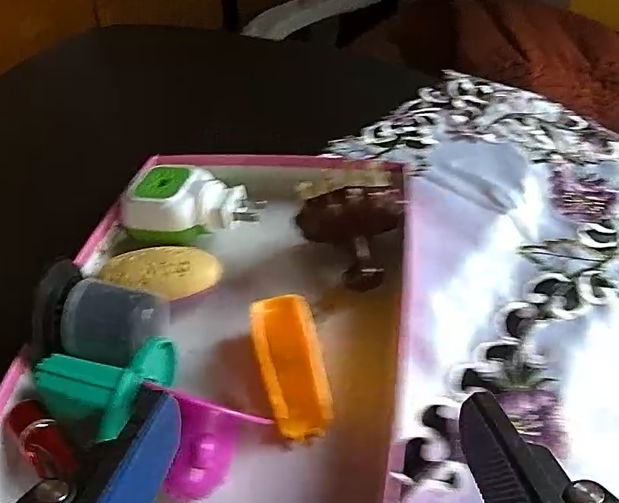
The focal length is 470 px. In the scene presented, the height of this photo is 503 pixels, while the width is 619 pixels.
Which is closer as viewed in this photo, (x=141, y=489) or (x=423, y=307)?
(x=141, y=489)

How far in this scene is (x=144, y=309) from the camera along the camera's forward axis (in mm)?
209

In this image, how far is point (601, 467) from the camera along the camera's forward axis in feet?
0.57

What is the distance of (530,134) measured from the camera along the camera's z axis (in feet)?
1.22

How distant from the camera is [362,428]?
200 mm

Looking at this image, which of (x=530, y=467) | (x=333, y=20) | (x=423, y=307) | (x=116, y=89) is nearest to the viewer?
(x=530, y=467)

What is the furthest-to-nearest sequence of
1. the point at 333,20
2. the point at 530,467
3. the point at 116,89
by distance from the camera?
the point at 333,20 → the point at 116,89 → the point at 530,467

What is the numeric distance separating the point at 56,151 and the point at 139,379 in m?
0.34

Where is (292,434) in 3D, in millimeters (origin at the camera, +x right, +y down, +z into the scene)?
(-8, 80, 193)

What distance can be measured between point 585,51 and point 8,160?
2.649 ft

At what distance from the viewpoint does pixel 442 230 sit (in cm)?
29.4

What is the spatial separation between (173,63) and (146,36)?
168 millimetres

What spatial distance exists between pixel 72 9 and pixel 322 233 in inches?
36.17

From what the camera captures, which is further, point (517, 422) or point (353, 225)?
point (353, 225)

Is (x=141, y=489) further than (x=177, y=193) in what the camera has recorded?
No

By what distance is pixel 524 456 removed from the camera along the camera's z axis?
7.8 centimetres

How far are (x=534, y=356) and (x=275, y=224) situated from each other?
0.18 meters

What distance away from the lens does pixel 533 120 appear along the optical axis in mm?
378

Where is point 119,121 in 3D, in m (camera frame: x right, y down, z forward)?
(-0.198, -0.136, 0.443)

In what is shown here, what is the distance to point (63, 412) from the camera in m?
0.19

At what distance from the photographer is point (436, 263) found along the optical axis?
0.902 feet

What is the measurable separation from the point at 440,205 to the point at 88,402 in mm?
247

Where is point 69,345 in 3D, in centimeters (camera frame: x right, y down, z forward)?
(-11.7, 4.4, 20.2)
